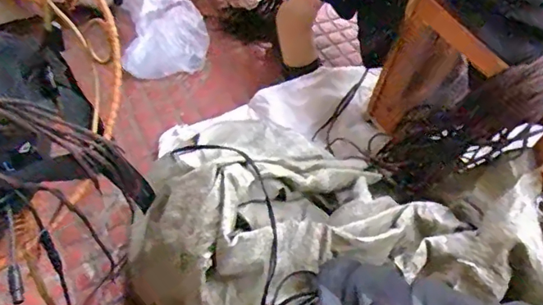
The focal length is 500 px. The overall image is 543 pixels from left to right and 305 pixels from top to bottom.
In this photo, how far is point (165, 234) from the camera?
60.1cm

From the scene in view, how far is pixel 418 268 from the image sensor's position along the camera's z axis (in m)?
0.721

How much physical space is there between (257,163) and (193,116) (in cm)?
50.0

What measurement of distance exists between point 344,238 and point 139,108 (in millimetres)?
558

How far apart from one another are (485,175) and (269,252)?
1.125 ft

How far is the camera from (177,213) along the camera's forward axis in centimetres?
60.3

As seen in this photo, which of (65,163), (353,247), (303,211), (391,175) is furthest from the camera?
(391,175)

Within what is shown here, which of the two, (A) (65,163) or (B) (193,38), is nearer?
(A) (65,163)

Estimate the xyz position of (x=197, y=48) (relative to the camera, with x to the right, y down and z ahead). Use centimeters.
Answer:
(-16.2, -22.6, 107.6)

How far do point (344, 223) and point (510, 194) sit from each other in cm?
22.1

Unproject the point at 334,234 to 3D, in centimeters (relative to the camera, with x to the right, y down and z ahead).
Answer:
(8.4, 11.0, 68.7)

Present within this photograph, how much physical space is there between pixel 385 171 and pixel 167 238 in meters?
0.392

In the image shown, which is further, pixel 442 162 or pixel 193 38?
pixel 193 38

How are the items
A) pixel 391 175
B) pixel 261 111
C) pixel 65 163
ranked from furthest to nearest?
pixel 261 111 > pixel 391 175 > pixel 65 163

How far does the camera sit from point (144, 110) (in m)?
1.048

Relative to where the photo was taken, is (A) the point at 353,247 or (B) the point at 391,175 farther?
(B) the point at 391,175

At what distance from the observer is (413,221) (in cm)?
73.6

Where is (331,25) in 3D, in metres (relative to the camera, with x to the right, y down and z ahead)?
(0.140, -0.298, 1.167)

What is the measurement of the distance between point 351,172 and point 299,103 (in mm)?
231

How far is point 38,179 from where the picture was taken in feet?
1.721

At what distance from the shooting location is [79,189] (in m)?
0.546

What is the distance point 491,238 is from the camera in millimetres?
671

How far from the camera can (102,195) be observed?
0.839 meters
